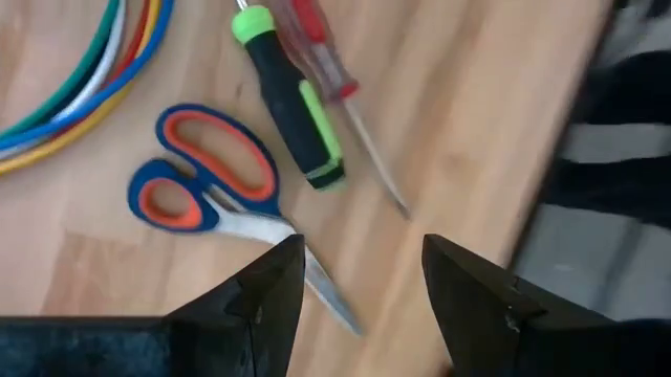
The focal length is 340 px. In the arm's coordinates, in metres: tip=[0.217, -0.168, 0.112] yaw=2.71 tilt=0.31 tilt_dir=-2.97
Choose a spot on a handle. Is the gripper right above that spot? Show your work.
Handle: at (157, 173)
Spot straight below the gripper: (305, 187)
Offset right in the picture ≈ -0.089 m
Offset up in the picture ≈ 0.014 m
Picture right, in the arm's axes = (cos(yaw), sin(yaw)) = (cos(2.71), sin(2.71)) = (-0.908, 0.418)
Picture up, in the arm's axes = (-sin(yaw), cos(yaw)) = (-0.418, -0.908)
Move = offset right × picture right + offset up × picture up = -0.089 × (-0.908, 0.418) + 0.014 × (-0.418, -0.908) = (0.075, -0.050) m
Target = tip + move = (0.217, -0.168) + (0.075, -0.050) = (0.292, -0.218) m
Length of the move = √(0.075² + (-0.050)²) = 0.090 m
Lined up (within 0.02 m)? 0.090 ≥ 0.02, so no
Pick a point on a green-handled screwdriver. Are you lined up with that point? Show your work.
Green-handled screwdriver: at (289, 95)
Spot straight below the gripper: (305, 187)
Offset right in the picture ≈ -0.013 m
Offset up in the picture ≈ 0.058 m
Picture right, in the arm's axes = (cos(yaw), sin(yaw)) = (cos(2.71), sin(2.71)) = (-0.908, 0.418)
Picture up, in the arm's axes = (-sin(yaw), cos(yaw)) = (-0.418, -0.908)
Move = offset right × picture right + offset up × picture up = -0.013 × (-0.908, 0.418) + 0.058 × (-0.418, -0.908) = (-0.012, -0.058) m
Target = tip + move = (0.217, -0.168) + (-0.012, -0.058) = (0.205, -0.226) m
Length of the move = √((-0.012)² + (-0.058)²) = 0.059 m
Lined up (within 0.02 m)? 0.059 ≥ 0.02, so no
